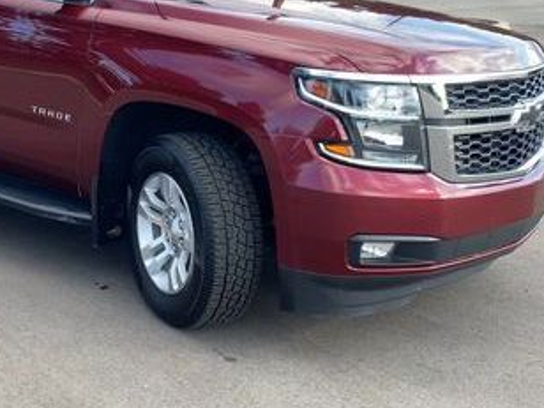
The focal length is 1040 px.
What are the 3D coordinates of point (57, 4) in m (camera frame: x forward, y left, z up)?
(4.93, 1.04, 0.97)

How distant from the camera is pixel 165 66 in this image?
176 inches

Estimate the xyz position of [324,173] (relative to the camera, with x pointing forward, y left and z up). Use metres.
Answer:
(4.05, -0.20, 0.12)

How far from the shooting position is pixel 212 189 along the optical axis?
14.1 ft

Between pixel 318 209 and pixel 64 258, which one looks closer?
pixel 318 209

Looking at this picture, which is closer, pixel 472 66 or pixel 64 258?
pixel 472 66

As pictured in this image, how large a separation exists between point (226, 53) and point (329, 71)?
0.49m

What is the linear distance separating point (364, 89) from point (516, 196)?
0.88 metres

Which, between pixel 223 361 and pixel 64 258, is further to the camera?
pixel 64 258

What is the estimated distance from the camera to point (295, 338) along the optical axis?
466cm

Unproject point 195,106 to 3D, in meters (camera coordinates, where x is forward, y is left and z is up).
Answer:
(4.38, 0.32, 0.41)

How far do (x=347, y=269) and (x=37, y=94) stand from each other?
186 centimetres

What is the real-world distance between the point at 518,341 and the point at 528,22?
19227 mm

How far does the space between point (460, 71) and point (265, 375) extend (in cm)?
145

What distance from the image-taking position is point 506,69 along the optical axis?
444cm

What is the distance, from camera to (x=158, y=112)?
4.73 metres

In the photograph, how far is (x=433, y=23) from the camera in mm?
4842

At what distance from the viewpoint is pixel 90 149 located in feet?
15.8

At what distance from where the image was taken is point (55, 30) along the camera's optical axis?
490 cm

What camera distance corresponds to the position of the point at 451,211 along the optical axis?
4.16 metres

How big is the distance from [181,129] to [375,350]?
4.24 ft
